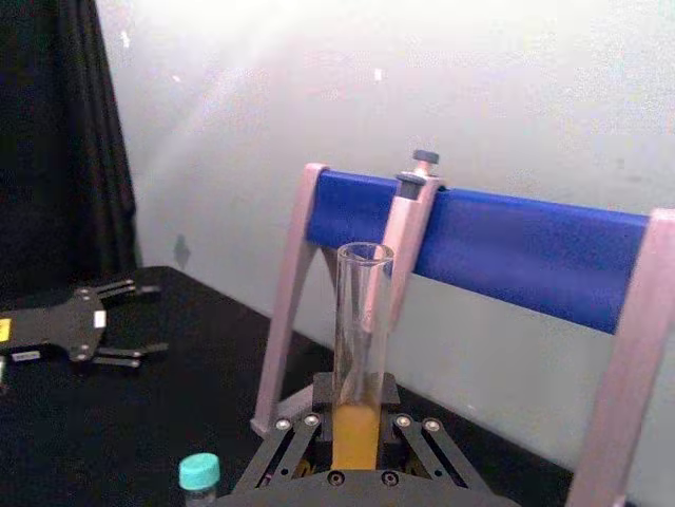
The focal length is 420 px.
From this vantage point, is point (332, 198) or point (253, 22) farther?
point (253, 22)

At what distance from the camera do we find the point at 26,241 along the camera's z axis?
2.811 ft

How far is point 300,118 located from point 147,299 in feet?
0.96

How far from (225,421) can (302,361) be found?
0.14m

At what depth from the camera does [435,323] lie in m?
0.47

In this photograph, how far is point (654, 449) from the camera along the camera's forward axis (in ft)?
1.12

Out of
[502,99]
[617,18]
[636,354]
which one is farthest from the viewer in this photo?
[502,99]

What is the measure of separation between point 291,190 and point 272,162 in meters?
0.05

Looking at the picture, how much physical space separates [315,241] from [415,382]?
0.760ft

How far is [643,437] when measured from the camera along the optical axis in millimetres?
345

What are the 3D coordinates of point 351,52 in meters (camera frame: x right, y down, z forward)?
(0.019, -0.225, 0.463)

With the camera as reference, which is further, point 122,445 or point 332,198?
point 122,445

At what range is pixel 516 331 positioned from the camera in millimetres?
403

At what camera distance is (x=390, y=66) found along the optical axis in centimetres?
43.3

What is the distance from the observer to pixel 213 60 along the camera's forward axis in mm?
639

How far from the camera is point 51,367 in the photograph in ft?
1.75

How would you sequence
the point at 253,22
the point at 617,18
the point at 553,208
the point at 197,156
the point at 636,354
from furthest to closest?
the point at 197,156, the point at 253,22, the point at 617,18, the point at 553,208, the point at 636,354

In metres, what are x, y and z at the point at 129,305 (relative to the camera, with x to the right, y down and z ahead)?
(-0.355, 0.090, 0.714)

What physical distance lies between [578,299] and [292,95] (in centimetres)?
42.8

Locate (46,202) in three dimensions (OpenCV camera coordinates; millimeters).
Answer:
(-609, -109, 871)

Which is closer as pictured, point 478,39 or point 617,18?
point 617,18

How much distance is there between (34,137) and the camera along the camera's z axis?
833 millimetres

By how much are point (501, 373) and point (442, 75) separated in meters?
0.30
